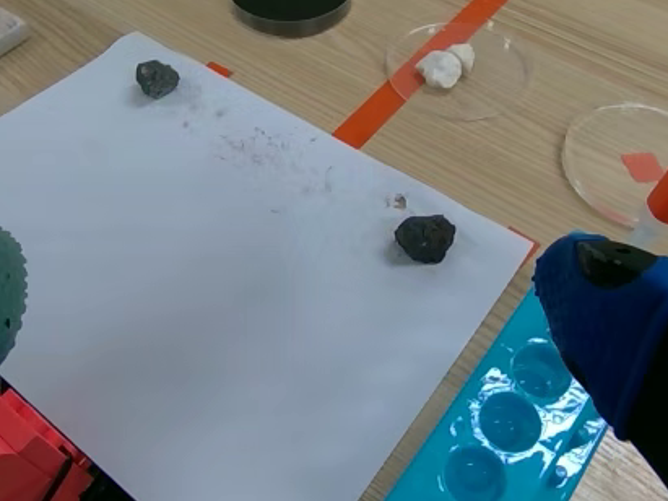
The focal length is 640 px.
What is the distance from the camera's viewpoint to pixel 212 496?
26.7 centimetres

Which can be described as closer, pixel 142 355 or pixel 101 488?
pixel 101 488

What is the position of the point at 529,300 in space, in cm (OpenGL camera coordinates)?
(9.2, -2.3, -30.1)

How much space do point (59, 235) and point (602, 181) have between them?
0.985 feet

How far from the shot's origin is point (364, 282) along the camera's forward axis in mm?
323

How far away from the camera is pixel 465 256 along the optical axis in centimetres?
33.1

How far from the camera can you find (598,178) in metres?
0.36

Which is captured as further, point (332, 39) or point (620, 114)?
point (332, 39)

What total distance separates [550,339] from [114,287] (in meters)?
0.21

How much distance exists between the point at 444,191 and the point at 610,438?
151 millimetres

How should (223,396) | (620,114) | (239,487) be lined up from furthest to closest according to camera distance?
1. (620,114)
2. (223,396)
3. (239,487)

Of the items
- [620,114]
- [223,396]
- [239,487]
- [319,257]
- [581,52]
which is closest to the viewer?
[239,487]

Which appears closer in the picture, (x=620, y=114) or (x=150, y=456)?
(x=150, y=456)

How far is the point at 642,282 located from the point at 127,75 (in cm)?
38.3

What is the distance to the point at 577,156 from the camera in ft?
1.20

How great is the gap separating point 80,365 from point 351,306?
131 millimetres

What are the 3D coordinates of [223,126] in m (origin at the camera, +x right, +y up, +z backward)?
(-0.066, 0.075, -0.382)

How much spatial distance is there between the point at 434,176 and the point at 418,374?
12.0 centimetres

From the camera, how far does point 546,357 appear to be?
279 mm

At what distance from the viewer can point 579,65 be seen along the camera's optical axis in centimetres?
41.1

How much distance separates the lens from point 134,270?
0.33 m

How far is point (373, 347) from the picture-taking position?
0.996 ft

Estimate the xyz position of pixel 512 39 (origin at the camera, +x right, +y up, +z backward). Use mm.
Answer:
(120, 142, -424)
